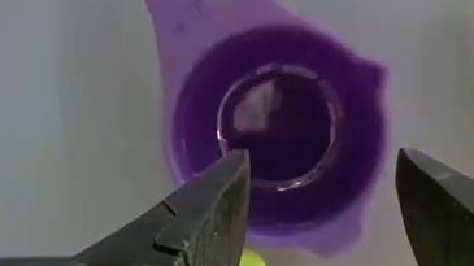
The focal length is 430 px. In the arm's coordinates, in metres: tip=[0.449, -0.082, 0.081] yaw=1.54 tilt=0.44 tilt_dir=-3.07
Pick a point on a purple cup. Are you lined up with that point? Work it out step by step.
Purple cup: at (275, 129)
Where the gripper would land: (330, 165)
Gap right in the image ≈ -0.020 m
Gap up in the image ≈ 0.013 m
Image right, in the arm's axes = (cos(yaw), sin(yaw)) = (cos(1.54), sin(1.54)) = (0.031, 1.000)
Image up, in the arm's axes = (-sin(yaw), cos(yaw)) = (-1.000, 0.031)
Move = gap right * image right + gap up * image up = -0.020 * (0.031, 1.000) + 0.013 * (-1.000, 0.031) = (-0.014, -0.020) m
Goal = tip + move = (0.449, -0.082) + (-0.014, -0.020) = (0.435, -0.102) m
Distance to move = sqrt((-0.014)^2 + (-0.020)^2) = 0.024 m
Lined up (within 0.02 m)? 0.024 >= 0.02, so no
